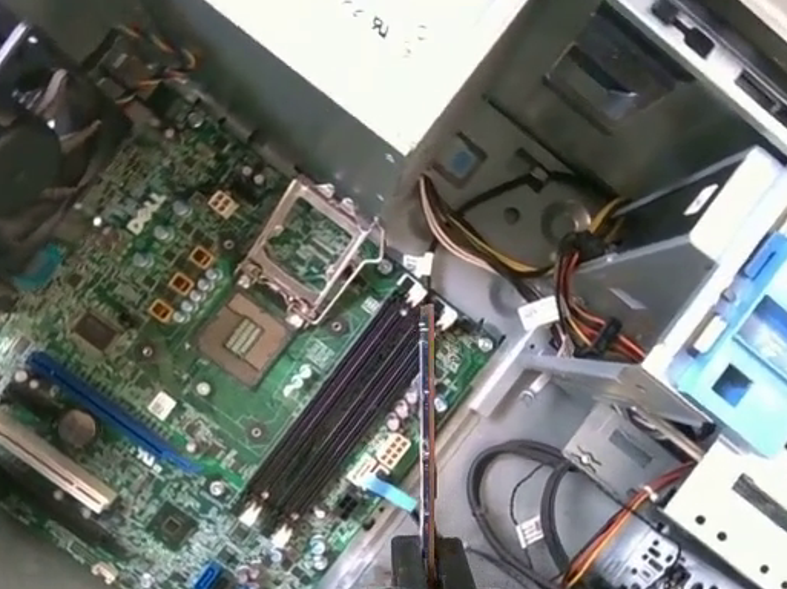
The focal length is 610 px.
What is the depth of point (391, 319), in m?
0.340
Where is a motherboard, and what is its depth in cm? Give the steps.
Location: (189, 399)
Endpoints: (77, 561), (352, 209)
Size in pixels = sqrt((352 - 77)^2 + (561 - 209)^2) = 447 px
Actual size: about 25.1 cm
Distance from the camera = focal length * actual size / size in pixels = 610 * 25.1 / 447 = 34.3 cm
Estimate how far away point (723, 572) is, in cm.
30.5
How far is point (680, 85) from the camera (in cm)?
22.3
